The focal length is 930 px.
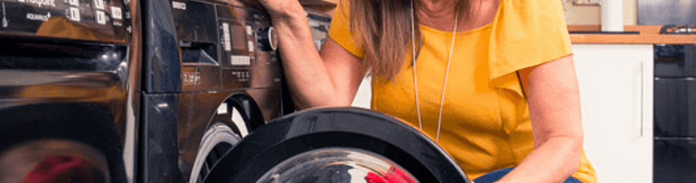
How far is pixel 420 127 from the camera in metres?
1.35

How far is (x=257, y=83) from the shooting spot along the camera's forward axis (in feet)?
4.09

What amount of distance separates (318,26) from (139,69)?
682 millimetres

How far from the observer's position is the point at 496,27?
1.23 meters

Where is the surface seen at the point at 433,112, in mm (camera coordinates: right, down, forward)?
(121, 29, 1319)

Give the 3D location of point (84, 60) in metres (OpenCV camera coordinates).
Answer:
(-0.23, -0.03, 0.87)

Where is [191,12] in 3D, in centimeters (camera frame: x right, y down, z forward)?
(-17, -9, 106)

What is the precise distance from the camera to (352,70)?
1413 millimetres

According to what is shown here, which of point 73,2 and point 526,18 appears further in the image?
point 526,18

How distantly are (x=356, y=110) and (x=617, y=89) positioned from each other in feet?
8.90

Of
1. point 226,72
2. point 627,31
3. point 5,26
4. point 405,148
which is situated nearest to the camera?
point 5,26

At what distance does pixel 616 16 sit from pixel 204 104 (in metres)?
3.28

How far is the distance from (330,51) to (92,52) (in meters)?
0.57

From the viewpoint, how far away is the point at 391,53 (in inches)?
52.1

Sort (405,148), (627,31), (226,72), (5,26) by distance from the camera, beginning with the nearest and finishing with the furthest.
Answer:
(5,26)
(405,148)
(226,72)
(627,31)

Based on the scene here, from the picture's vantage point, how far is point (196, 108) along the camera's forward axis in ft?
3.49

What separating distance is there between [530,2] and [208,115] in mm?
439

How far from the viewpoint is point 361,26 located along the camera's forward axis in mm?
1350

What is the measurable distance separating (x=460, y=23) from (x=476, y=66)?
0.22 ft

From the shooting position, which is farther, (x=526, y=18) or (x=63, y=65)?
(x=526, y=18)

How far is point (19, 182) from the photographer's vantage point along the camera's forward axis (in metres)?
0.78

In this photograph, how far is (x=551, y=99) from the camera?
1.18m

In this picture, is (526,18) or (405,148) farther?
(526,18)
